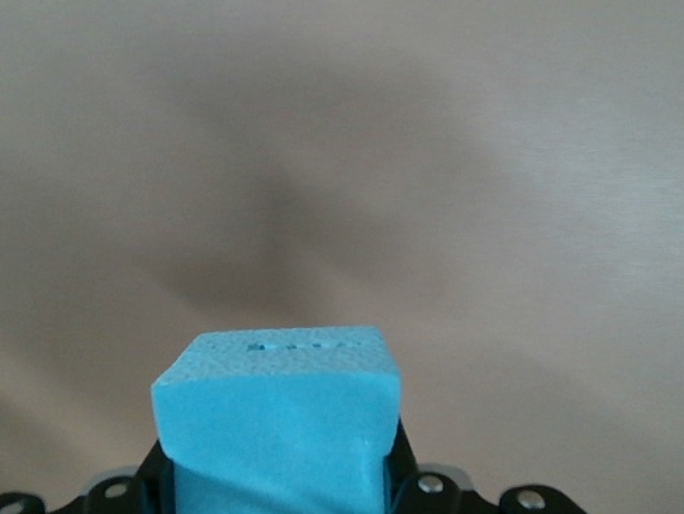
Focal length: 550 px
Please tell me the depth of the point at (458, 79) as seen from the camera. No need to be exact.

It's roughly 26cm from the lens.

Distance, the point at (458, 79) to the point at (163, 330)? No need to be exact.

About 22cm.

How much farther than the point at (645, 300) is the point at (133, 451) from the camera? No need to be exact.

My estimate is 8cm.

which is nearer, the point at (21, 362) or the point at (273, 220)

The point at (273, 220), I think.

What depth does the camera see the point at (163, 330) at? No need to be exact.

It's 32cm away.

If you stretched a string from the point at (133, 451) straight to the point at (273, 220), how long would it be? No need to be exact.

~18cm

